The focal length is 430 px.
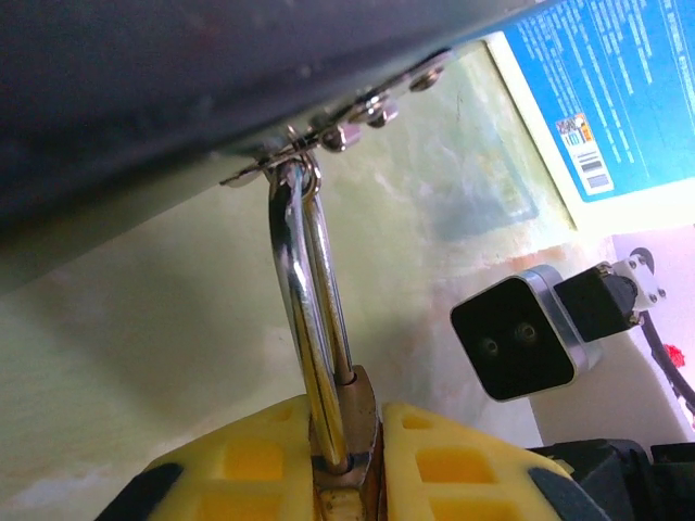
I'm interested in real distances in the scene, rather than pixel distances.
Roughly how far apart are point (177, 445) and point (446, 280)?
0.141 metres

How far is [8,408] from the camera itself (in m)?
0.078

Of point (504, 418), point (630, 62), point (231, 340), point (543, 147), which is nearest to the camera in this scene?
point (231, 340)

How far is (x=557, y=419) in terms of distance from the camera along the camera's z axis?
0.162 m

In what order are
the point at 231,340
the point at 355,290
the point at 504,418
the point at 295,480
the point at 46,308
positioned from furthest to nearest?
the point at 504,418, the point at 355,290, the point at 231,340, the point at 46,308, the point at 295,480

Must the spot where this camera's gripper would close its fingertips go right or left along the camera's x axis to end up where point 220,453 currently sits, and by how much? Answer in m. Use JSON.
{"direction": "left", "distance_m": 0.021}

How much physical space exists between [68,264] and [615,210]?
1.290ft

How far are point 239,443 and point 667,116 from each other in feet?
1.139

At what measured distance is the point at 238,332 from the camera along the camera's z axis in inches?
4.57

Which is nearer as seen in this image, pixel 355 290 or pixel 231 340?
pixel 231 340

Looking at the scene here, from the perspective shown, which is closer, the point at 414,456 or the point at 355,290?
the point at 414,456

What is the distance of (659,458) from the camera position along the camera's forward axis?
13.1 centimetres

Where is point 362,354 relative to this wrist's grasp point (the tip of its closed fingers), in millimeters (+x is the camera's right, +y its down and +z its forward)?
(4, 3, 55)

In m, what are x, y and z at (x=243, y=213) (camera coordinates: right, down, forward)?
(-0.031, -0.014, 0.126)

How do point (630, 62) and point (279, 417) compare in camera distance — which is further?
point (630, 62)

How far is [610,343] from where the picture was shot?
14.9 cm

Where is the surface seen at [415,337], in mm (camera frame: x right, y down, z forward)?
(28, 32, 176)

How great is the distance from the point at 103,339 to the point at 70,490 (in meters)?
0.029

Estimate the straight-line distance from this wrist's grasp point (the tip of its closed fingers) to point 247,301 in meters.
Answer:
0.043

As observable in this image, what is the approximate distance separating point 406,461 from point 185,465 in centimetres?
3.4

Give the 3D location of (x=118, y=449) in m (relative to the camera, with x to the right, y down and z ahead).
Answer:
(-0.048, 0.040, 0.089)

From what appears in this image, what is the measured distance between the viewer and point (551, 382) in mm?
150

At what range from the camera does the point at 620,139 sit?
31.2 centimetres

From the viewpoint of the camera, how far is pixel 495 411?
0.213 m

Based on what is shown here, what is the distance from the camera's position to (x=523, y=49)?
297 mm

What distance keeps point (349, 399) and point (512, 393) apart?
0.104 m

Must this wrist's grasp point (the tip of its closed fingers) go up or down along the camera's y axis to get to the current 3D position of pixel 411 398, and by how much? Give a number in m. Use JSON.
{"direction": "down", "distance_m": 0.024}
